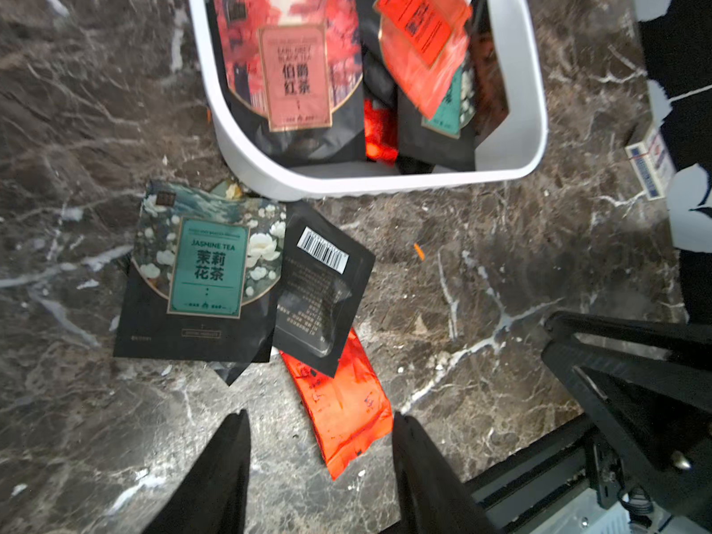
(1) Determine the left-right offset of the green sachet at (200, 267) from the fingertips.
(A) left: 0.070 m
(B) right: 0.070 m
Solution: A
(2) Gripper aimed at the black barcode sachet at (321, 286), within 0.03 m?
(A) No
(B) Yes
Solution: B
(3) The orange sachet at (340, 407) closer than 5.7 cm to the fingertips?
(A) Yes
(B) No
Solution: B
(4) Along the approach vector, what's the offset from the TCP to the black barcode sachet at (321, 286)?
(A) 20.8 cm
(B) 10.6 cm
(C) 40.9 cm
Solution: B
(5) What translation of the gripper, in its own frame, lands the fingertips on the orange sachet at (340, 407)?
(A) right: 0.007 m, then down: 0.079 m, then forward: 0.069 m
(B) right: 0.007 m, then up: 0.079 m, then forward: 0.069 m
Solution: A
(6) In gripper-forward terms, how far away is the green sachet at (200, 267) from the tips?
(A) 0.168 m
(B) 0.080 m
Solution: B
